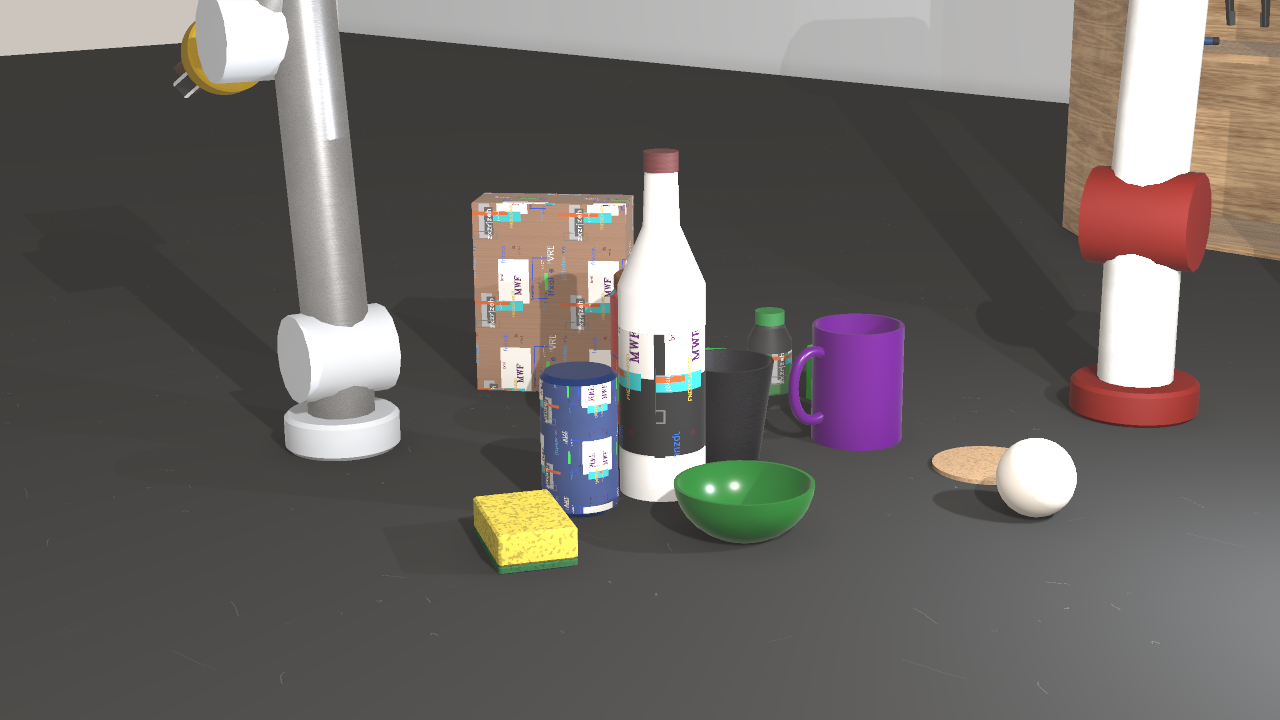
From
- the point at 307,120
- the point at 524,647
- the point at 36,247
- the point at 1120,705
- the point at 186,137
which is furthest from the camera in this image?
the point at 186,137

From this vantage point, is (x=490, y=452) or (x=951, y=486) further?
(x=490, y=452)

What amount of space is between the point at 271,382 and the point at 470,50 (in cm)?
395.9

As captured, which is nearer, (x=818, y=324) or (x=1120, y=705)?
(x=1120, y=705)

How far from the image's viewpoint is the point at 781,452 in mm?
1707

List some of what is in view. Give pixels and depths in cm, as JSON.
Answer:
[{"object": "can", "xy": [580, 437], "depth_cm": 151.4}, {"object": "bottle", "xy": [660, 344], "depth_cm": 153.7}]

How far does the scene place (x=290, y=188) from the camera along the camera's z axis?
5.500 ft

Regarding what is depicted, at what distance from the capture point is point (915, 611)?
4.378 ft

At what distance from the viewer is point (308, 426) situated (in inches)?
66.42

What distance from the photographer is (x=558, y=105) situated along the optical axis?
4.35m

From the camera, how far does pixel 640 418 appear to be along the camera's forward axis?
155.9cm

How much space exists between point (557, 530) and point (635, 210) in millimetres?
1592

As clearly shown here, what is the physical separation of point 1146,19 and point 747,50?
3.38 m

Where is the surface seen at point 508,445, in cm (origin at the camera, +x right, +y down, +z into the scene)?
(-12.6, 8.2, 173.5)

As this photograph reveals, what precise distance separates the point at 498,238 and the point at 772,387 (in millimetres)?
323

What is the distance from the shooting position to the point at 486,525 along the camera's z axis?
56.85 inches

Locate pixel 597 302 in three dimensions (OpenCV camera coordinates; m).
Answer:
(-0.044, -0.060, 1.881)

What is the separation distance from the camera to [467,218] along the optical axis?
2.90 m
